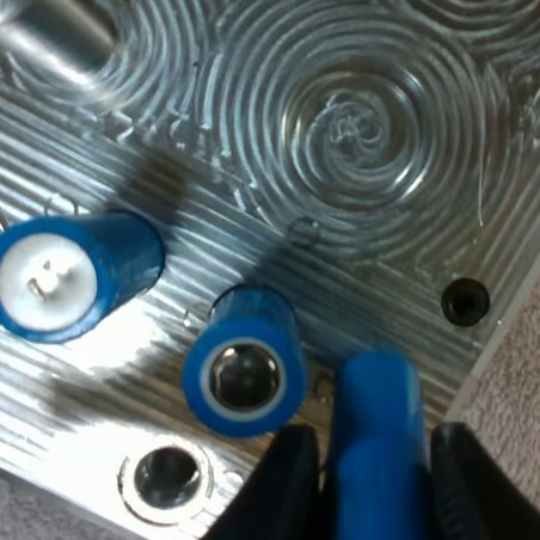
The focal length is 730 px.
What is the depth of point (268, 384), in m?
0.11
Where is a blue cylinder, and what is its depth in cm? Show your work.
Location: (57, 274)
Endpoints: (69, 218), (78, 336)
Span in the image = sqrt((78 - 69)**2 + (336 - 218)**2) = 118 px
Actual span ~ 1.7 cm
Depth = focal length * actual span / span in the image = 730 * 1.7 / 118 = 10.5 cm
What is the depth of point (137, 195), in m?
0.15
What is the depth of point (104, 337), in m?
0.15
